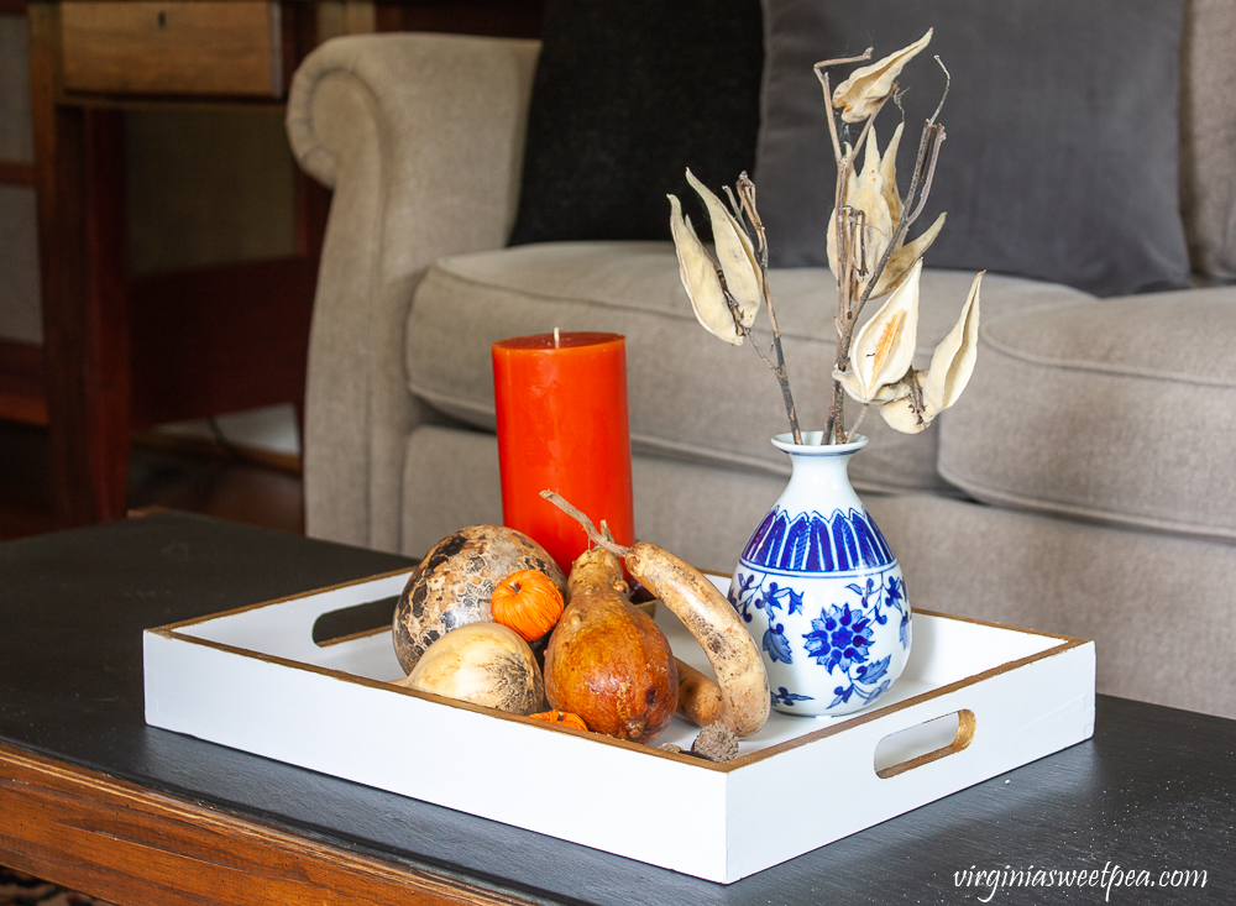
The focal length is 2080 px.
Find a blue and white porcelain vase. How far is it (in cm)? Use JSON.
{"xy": [823, 590], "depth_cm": 112.5}
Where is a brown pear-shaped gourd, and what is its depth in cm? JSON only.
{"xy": [611, 656], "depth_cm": 106.9}
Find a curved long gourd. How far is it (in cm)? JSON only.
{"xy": [710, 633], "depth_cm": 108.1}
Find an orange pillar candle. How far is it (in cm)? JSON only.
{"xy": [564, 435], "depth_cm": 128.7}
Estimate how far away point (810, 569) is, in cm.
112.8
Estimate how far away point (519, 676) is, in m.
1.091
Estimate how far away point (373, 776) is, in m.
1.075
